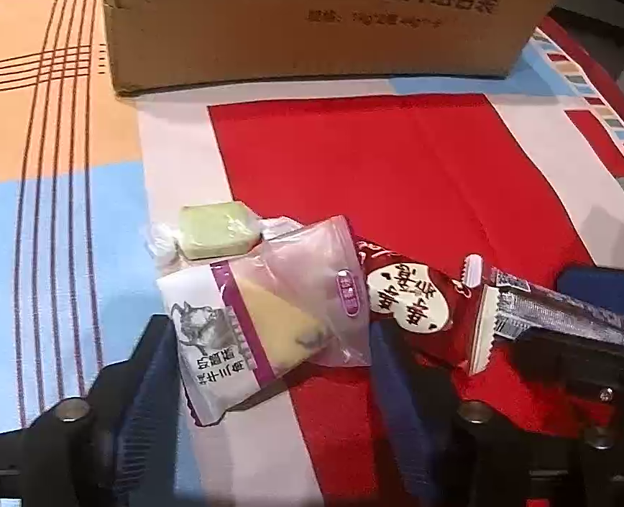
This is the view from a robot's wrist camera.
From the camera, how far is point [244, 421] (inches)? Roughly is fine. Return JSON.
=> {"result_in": 5}
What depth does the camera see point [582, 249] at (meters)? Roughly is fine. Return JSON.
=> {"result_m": 0.19}
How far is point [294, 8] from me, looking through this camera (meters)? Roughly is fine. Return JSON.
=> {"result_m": 0.16}
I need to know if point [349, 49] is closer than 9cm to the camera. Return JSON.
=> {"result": false}
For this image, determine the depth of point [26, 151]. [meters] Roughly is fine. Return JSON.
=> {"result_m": 0.15}
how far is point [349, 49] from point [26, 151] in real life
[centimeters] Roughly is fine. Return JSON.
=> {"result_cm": 15}
